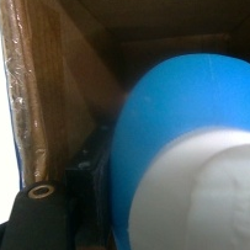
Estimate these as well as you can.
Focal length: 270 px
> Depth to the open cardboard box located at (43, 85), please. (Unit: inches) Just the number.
2.8
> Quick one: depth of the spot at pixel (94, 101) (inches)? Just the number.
4.8
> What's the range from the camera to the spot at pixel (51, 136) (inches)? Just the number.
2.9
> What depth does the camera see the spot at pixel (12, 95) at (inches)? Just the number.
2.9
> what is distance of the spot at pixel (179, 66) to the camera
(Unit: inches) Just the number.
2.9
